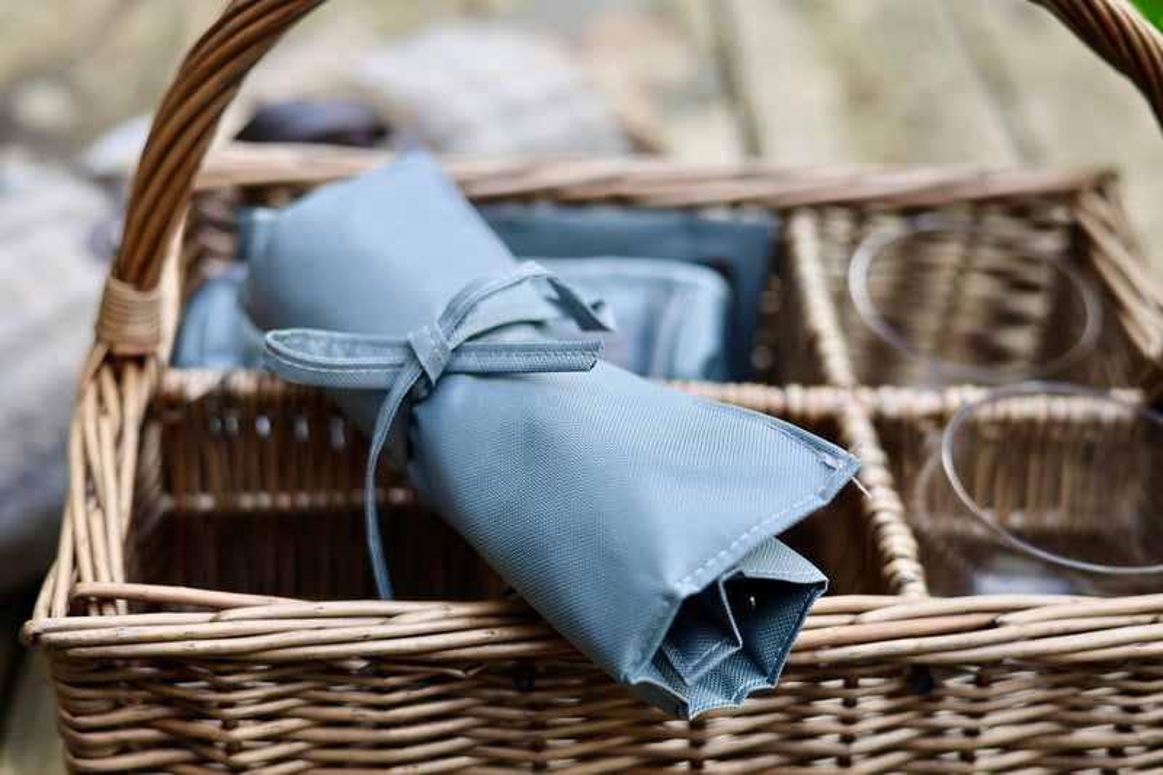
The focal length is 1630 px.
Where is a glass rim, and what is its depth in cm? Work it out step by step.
Location: (955, 367)
Endpoints: (848, 265), (1098, 338)
Span in pixels = sqrt((1098 - 848)^2 + (338 - 265)^2) = 260 px
Physical span: about 8.3 cm
Depth = focal length * physical span / span in pixels = 1630 * 8.3 / 260 = 52.0 cm
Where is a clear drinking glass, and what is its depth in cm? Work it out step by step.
Location: (967, 304)
Endpoints: (851, 298), (1101, 313)
Span in pixels = sqrt((1101 - 851)^2 + (313 - 298)^2) = 250 px
Physical span: about 8.6 cm
Depth = focal length * physical span / span in pixels = 1630 * 8.6 / 250 = 56.1 cm
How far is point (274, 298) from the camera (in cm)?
43.4
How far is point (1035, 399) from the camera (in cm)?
45.2
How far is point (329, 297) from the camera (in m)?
0.421
